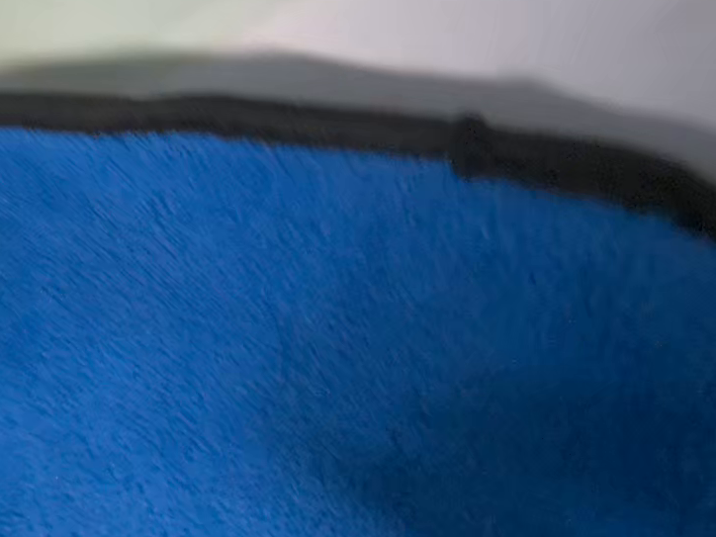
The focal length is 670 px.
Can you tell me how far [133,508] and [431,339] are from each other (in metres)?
0.072

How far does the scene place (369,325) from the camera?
0.134m

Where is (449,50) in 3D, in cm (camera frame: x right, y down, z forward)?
(1.6, -3.9, 14.0)

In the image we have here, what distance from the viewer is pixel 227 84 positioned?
0.149 m

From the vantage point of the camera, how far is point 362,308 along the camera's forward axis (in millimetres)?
134

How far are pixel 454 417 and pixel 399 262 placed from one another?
2.8 centimetres

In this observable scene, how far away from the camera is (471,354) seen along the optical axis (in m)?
0.131

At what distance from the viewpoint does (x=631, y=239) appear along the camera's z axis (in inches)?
4.97

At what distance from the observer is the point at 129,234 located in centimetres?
14.2

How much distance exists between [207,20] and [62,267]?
2.50 inches

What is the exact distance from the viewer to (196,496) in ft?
0.451

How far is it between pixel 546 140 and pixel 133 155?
8.1cm

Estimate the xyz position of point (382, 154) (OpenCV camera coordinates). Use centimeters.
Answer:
(0.3, -2.0, 13.3)

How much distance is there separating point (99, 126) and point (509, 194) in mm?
86

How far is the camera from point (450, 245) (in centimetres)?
13.2

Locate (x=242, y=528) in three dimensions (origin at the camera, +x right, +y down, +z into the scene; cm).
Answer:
(-2.4, 5.0, 13.5)

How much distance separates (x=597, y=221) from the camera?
12.7 centimetres

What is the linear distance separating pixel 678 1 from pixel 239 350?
95 mm
